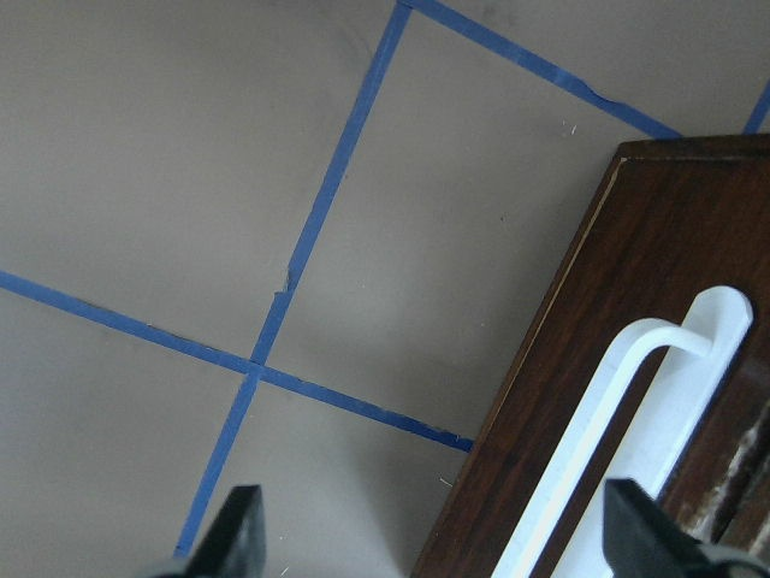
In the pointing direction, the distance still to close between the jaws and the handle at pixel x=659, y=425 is fifty-six millimetres.
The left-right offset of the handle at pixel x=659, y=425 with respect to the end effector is ninety-four millimetres right.
